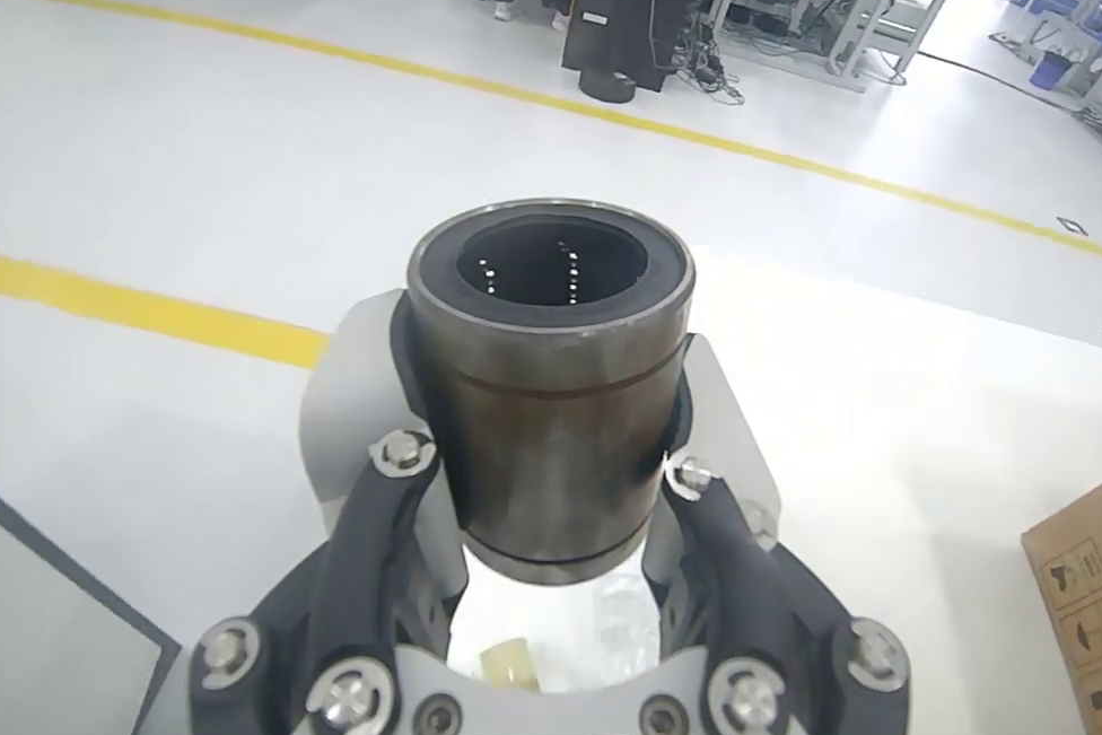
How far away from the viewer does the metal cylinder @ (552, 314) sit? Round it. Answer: 9 cm.
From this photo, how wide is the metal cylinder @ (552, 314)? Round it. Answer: 5 cm.
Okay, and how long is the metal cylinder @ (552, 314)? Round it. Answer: 8 cm.
